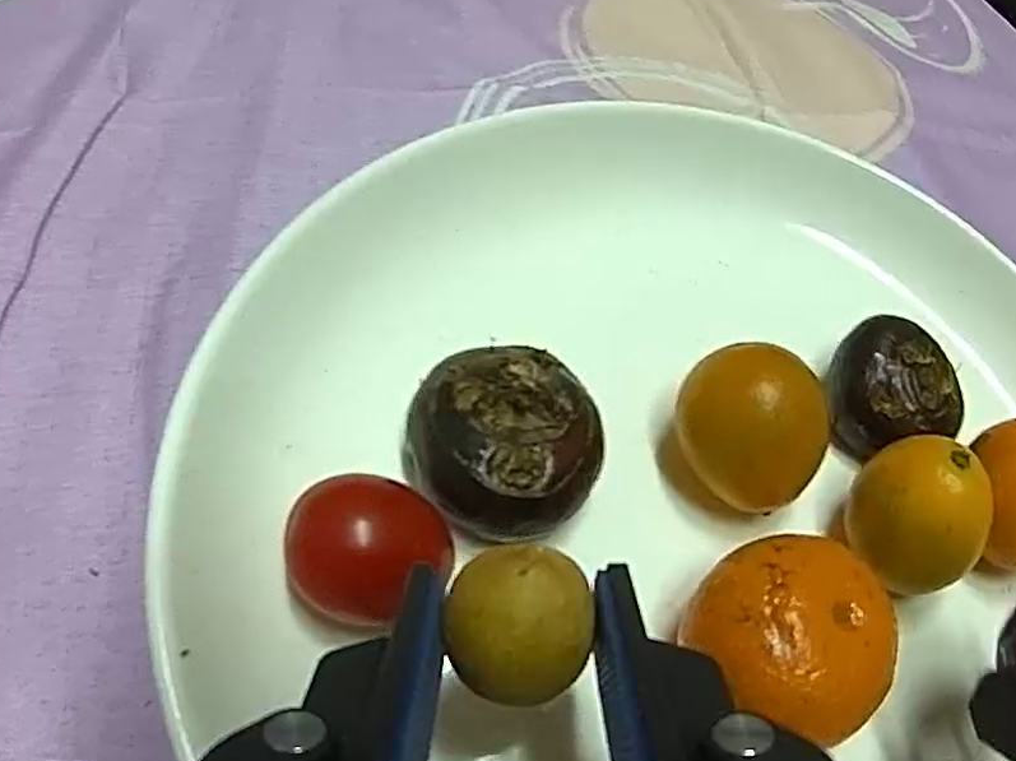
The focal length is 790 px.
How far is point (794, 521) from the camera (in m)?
0.182
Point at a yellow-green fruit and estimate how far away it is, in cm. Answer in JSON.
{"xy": [518, 609], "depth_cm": 10.9}
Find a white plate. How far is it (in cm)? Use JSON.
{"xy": [625, 241], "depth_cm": 21.9}
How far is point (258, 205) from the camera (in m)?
0.222
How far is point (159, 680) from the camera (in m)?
0.114
